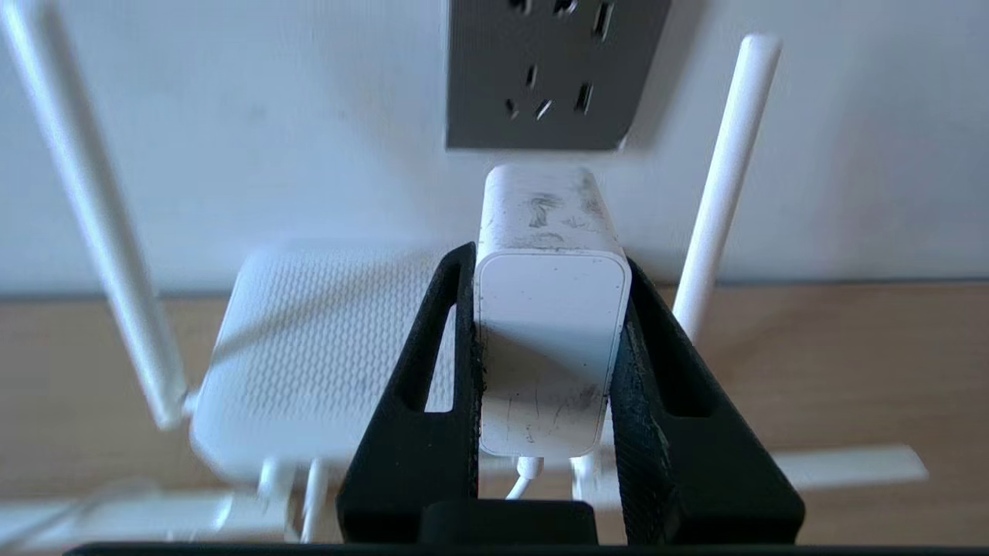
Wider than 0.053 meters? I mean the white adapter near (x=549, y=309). no
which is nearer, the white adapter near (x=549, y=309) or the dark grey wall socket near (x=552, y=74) white adapter
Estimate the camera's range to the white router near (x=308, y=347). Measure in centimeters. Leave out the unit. 25.1
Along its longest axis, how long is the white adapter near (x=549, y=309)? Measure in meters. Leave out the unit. 0.070
